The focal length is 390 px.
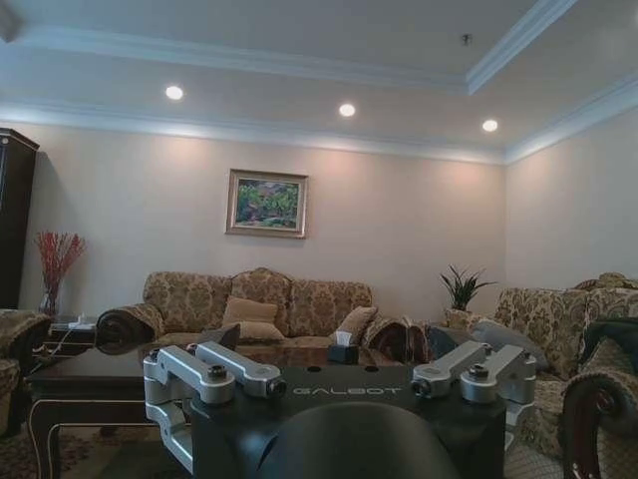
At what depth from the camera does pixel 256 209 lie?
3.899m

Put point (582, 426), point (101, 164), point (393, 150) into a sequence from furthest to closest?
point (393, 150)
point (101, 164)
point (582, 426)

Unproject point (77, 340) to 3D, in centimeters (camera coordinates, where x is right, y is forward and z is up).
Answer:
(-171.5, 279.6, -71.1)

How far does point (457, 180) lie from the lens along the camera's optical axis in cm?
424.0

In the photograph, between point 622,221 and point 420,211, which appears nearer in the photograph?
point 622,221

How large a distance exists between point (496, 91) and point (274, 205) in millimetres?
2209

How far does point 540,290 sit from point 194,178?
312.8 cm

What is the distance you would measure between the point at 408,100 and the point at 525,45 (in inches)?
40.41

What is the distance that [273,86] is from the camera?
322.5 cm

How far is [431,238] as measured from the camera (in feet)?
13.525

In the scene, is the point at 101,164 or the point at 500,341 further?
the point at 101,164

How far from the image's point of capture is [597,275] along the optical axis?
9.768 feet

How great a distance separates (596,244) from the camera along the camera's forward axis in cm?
303.8

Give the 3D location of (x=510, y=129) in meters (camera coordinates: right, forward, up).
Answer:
(1.965, 3.870, 1.133)

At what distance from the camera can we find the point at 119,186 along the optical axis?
12.268 ft

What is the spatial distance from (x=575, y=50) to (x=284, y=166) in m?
2.538

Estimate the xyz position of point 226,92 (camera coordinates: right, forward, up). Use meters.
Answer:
(-0.760, 3.372, 1.303)

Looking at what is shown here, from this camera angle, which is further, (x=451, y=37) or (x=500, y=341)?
(x=451, y=37)

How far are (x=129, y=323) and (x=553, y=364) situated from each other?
277.3cm

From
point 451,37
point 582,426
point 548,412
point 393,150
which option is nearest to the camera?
point 582,426

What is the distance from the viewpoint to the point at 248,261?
384.0cm

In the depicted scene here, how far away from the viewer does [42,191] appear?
3.636 metres

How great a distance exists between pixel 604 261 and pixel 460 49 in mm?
1943
